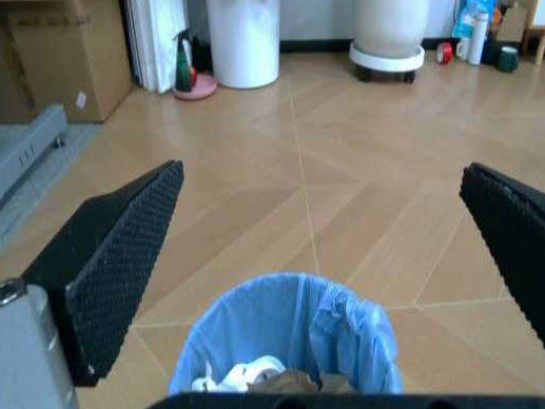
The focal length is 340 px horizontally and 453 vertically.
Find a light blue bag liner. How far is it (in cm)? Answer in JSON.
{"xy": [305, 320], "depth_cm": 48.6}
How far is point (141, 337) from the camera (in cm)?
70.5
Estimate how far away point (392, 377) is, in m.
0.367
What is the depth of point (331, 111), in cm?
152.6
